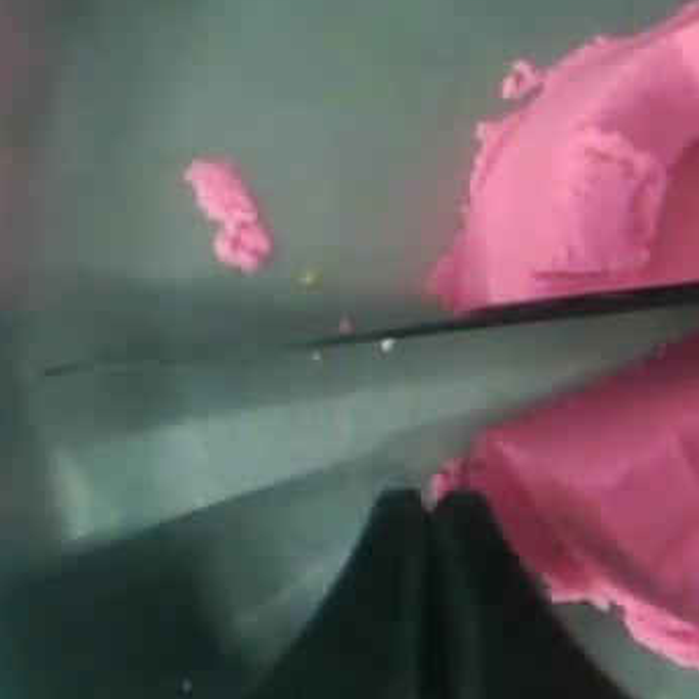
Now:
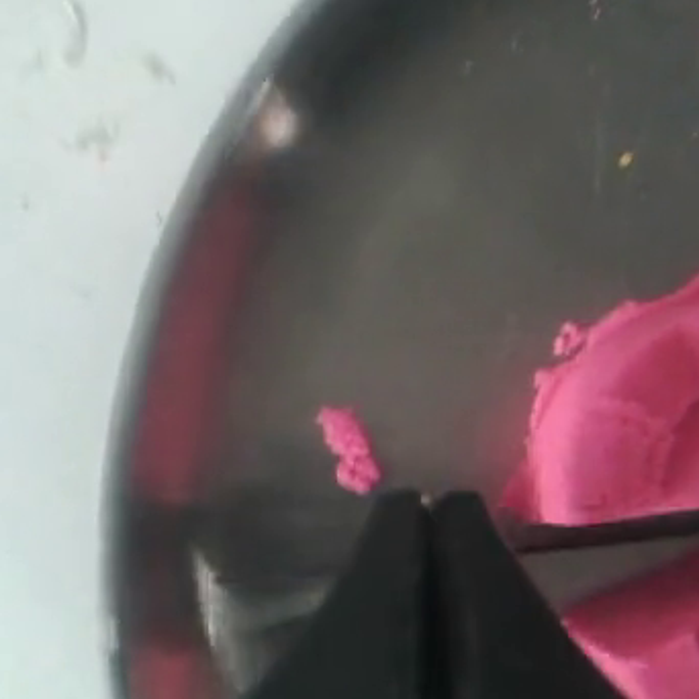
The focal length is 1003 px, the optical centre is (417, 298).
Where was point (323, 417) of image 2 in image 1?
[193, 173]
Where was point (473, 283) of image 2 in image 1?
[395, 5]
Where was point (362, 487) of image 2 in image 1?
[249, 261]
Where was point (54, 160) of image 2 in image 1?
out of view
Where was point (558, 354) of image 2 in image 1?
[508, 99]
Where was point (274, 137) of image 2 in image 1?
out of view
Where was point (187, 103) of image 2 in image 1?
out of view
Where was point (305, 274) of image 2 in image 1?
out of view
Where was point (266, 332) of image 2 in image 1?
[114, 56]
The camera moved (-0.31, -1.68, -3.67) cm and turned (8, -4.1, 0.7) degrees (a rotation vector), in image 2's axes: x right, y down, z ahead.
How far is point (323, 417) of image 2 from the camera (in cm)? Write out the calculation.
Match in image 1: (193, 173)
Lens distortion: small
Without the rotation = (193, 173) rotated by (-8, 4.1, -0.7) degrees = (268, 317)
Shift in y = 317 - 417 = -100 px
Pixels from centre = 317 - 298 = 19 px
Depth = (focal length * move down - pixels from centre * move ahead) / shift = (1003 * (-1.68) - 19 * (-3.67)) / (-100) = (-1685.04 - (-69.73)) / (-100) = -1615.31 / (-100) = 16.2 cm
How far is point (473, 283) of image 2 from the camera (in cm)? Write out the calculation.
Match in image 1: (395, 5)
Lens distortion: small
Without the rotation = (395, 5) rotated by (-8, 4.1, -0.7) degrees = (464, 152)
Shift in y = 152 - 283 = -131 px
Pixels from centre = 152 - 298 = -146 px
Depth = (focal length * move down - pixels from centre * move ahead) / shift = (1003 * (-1.68) - (-146) * (-3.67)) / (-131) = (-1685.04 - 535.82) / (-131) = -2220.86 / (-131) = 17.0 cm
